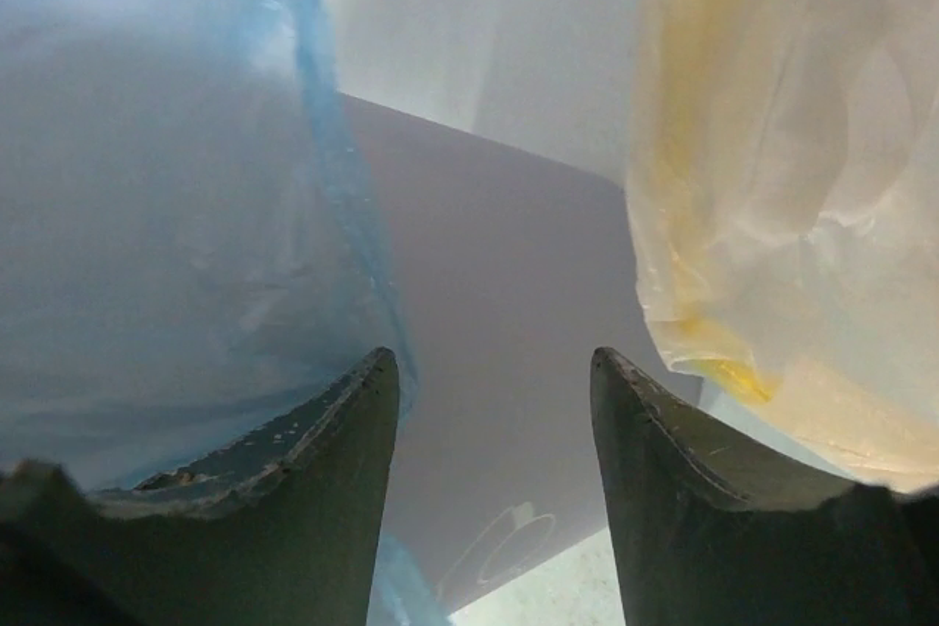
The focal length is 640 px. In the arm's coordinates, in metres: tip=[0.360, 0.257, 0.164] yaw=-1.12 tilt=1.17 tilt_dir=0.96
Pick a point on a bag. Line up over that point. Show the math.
Bag: at (872, 171)
Going straight down, the gripper lands at: (780, 336)
Gap right in the picture ~ 0.036 m
Gap up in the picture ~ 0.059 m
Picture right, in the arm's axes = (cos(yaw), sin(yaw)) = (cos(-1.12), sin(-1.12)) = (0.436, -0.900)
Picture up, in the arm's axes = (-sin(yaw), cos(yaw)) = (0.900, 0.436)
Move = gap right * picture right + gap up * picture up = 0.036 * (0.436, -0.900) + 0.059 * (0.900, 0.436) = (0.069, -0.007) m
Target = tip + move = (0.360, 0.257) + (0.069, -0.007) = (0.429, 0.250) m
Length of the move = sqrt(0.069**2 + (-0.007)**2) = 0.069 m
Lined up to begin with (within 0.02 m)? 0.069 >= 0.02, so no
